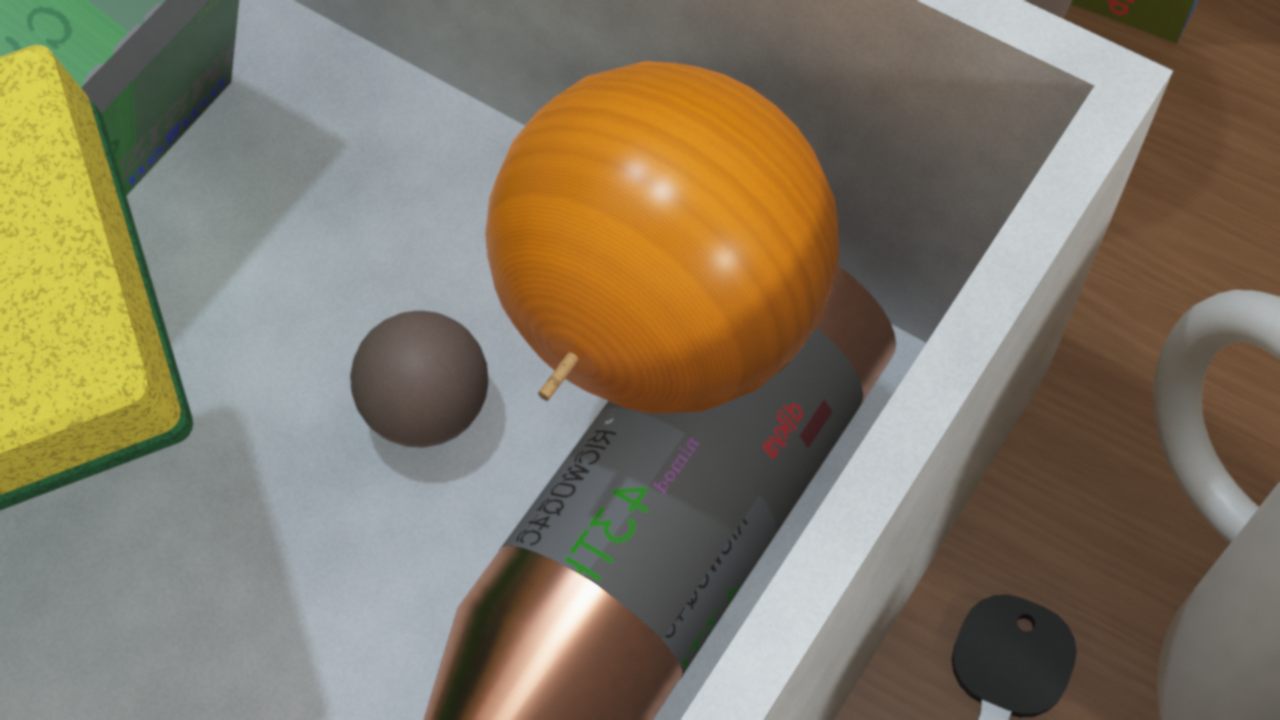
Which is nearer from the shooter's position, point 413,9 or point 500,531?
point 500,531

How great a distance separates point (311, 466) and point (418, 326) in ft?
0.153

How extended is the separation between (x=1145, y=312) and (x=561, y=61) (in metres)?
0.155

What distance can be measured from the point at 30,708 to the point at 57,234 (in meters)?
0.135

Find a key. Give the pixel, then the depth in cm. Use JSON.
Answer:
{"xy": [1013, 657], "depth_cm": 37.2}

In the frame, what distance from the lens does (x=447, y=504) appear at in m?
0.393

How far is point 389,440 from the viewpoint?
387 mm

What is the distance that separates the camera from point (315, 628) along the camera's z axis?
38.0 cm

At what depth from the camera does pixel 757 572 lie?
384mm

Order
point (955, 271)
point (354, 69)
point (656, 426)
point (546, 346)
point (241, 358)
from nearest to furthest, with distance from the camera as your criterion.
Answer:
point (546, 346)
point (656, 426)
point (955, 271)
point (241, 358)
point (354, 69)

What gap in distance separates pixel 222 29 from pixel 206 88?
2.7 cm

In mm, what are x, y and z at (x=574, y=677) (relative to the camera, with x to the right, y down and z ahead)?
(-13, 62, 329)

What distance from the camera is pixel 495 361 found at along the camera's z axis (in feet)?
1.345

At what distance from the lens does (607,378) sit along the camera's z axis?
1.045 ft

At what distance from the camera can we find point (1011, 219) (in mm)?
288

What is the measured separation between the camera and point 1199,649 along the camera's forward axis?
341mm

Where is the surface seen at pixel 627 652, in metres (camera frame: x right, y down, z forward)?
(-0.002, 0.058, 0.333)

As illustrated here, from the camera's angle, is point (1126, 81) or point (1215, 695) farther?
point (1215, 695)
